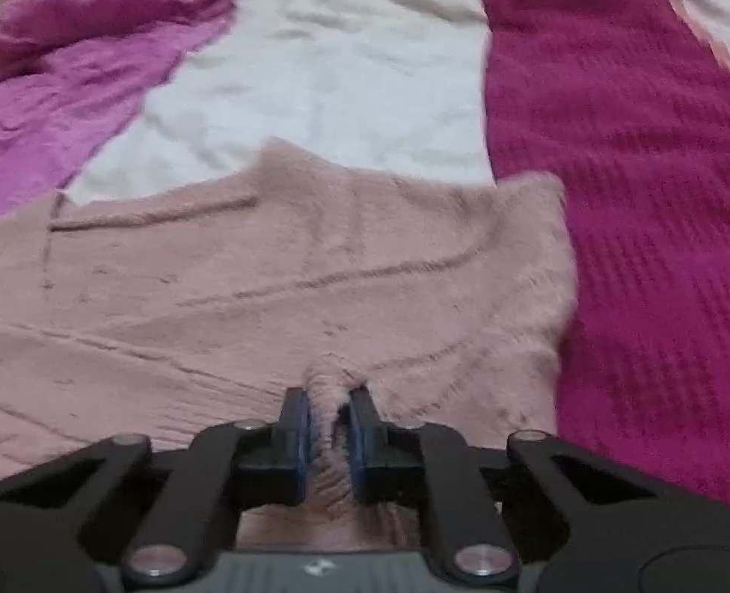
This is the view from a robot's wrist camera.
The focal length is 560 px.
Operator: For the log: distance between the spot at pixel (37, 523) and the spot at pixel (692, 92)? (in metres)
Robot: 0.35 metres
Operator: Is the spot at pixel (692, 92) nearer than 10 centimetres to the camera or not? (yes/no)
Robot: no
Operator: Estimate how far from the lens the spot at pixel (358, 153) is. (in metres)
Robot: 0.30 metres
